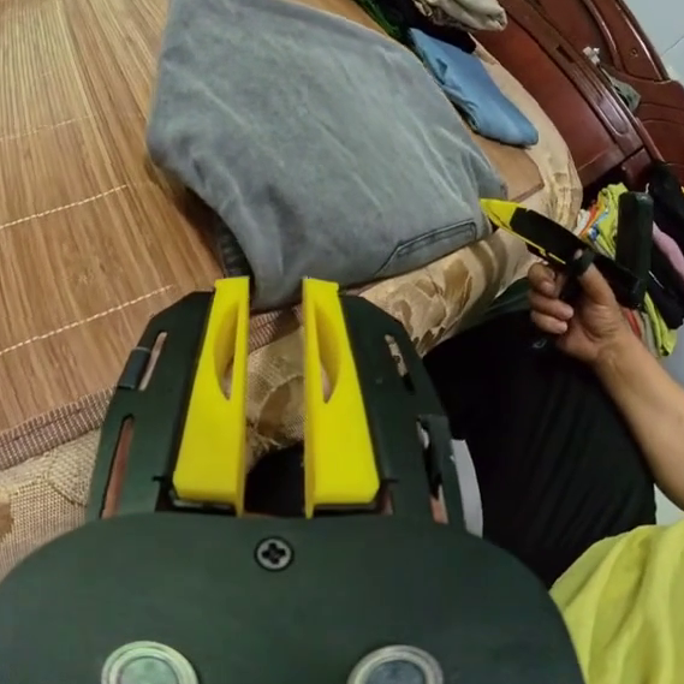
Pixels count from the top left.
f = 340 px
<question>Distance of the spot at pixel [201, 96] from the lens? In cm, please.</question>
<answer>17 centimeters</answer>
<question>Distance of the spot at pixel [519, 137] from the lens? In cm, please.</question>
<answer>66 centimeters</answer>
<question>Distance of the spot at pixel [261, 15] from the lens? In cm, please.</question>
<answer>22 centimeters</answer>
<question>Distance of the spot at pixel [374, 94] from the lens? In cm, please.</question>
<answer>28 centimeters</answer>
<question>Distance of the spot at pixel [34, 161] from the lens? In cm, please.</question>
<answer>12 centimeters</answer>
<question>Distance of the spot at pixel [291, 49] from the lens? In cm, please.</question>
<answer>23 centimeters</answer>
